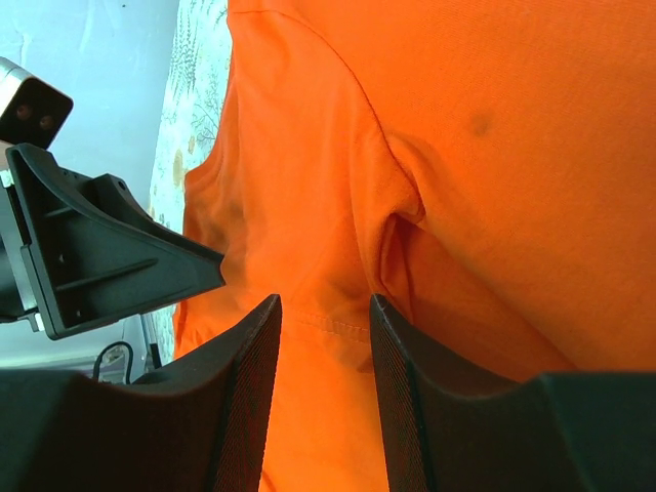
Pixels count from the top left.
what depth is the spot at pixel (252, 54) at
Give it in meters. approximately 0.240 meters
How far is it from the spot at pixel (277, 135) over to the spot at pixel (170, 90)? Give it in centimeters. approximately 32.0 centimeters
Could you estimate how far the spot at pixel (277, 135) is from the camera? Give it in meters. approximately 0.219 meters
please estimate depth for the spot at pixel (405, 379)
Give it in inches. approximately 3.1 inches
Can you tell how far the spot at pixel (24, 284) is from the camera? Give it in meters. approximately 0.207 meters
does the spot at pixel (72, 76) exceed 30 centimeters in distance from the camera yes
